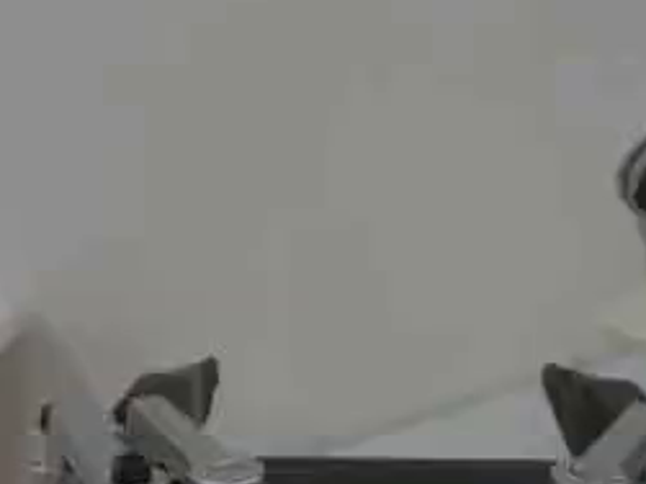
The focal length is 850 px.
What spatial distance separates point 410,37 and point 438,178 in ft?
0.38

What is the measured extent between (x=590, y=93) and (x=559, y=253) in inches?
5.21

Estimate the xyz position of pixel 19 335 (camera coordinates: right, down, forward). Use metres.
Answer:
(-0.261, 0.079, 0.747)

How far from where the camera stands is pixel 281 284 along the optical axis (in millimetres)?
717

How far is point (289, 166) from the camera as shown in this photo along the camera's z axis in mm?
686

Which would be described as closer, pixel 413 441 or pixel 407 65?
pixel 407 65

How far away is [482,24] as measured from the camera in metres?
0.64

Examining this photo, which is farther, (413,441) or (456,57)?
(413,441)

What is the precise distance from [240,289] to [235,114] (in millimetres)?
148

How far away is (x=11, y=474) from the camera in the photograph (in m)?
0.79

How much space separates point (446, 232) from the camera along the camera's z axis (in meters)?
0.69

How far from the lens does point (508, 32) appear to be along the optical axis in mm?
641

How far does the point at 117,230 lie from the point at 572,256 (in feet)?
1.23

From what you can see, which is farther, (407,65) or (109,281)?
(109,281)

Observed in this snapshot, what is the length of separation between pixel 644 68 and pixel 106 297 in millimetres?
477

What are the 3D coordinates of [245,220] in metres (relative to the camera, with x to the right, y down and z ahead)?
(-0.063, -0.019, 0.703)

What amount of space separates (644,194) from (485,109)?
24.6 cm

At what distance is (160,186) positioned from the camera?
2.292 ft

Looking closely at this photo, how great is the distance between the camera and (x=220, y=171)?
691 millimetres

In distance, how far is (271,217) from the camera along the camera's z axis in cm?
70.0

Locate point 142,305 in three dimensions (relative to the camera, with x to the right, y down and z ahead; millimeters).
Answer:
(-152, 52, 731)
